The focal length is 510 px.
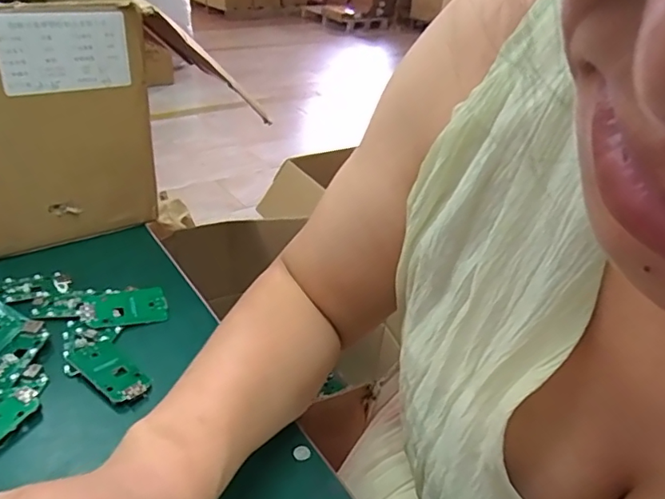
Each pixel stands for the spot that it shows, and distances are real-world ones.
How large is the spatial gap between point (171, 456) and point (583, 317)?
166mm

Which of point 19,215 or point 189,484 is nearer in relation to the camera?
point 189,484

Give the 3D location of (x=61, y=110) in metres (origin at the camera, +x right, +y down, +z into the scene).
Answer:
(-0.226, -0.116, 0.419)

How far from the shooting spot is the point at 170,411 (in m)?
0.24

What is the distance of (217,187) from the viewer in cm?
232.0

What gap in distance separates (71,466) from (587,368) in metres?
0.28

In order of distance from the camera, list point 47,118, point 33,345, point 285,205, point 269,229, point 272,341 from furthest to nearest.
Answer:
point 285,205 > point 269,229 > point 47,118 > point 33,345 > point 272,341

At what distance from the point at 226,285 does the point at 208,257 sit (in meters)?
0.07

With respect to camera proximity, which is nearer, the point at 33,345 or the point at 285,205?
the point at 33,345

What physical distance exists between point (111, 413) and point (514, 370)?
26.1cm

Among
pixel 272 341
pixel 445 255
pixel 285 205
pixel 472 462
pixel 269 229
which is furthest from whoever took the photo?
pixel 285 205

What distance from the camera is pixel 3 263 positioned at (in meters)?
0.45

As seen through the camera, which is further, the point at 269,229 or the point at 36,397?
the point at 269,229

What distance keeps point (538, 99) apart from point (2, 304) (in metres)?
0.39

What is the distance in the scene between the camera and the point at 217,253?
893 millimetres

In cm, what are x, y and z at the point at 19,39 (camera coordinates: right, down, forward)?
(-23.9, -16.0, 38.0)

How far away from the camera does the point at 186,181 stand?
2.32m

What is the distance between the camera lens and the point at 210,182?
234.3 cm

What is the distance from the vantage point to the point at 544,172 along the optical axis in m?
0.19

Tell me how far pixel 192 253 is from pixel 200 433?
26.33 inches

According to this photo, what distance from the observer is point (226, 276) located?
3.045ft

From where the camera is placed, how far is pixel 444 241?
0.23 meters

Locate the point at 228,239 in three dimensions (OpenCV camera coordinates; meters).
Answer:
(-0.182, -0.017, 0.894)
